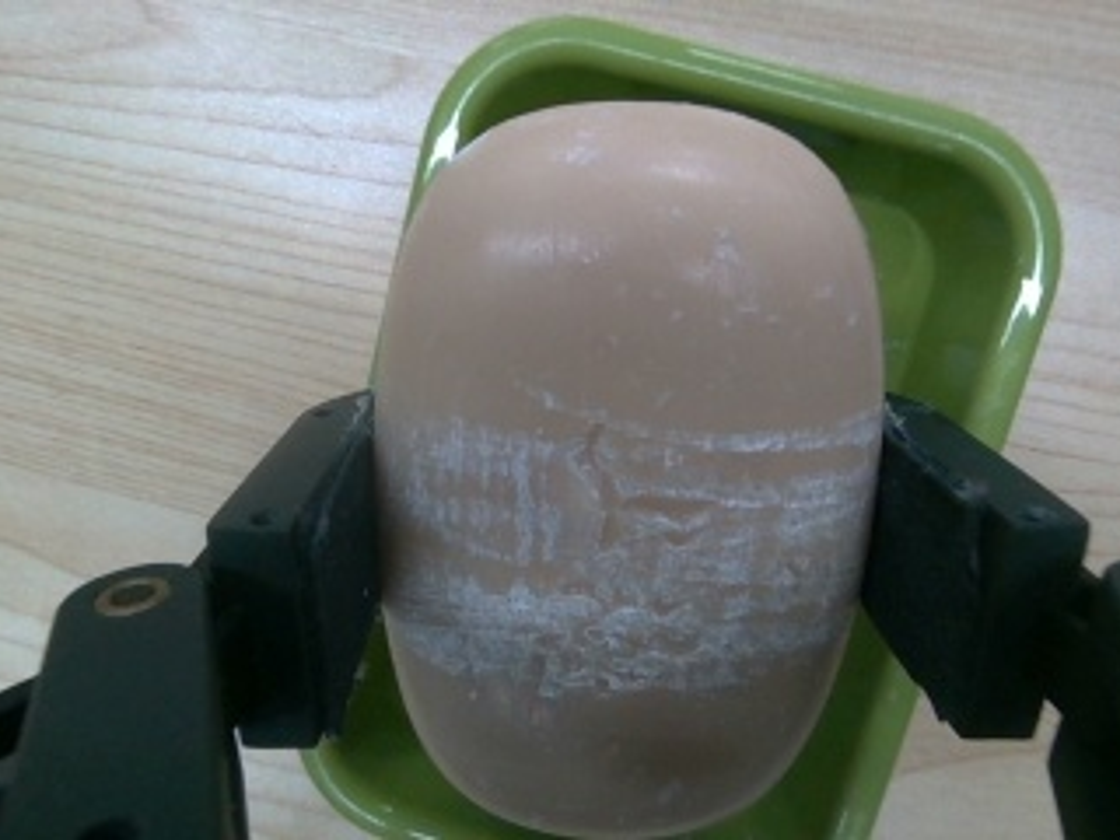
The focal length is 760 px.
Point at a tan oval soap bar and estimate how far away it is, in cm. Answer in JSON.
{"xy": [628, 369], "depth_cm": 6.4}
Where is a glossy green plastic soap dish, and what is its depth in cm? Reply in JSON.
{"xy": [943, 183], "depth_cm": 11.0}
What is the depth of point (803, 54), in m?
0.14
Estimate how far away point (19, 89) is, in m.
0.15
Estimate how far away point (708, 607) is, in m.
0.07
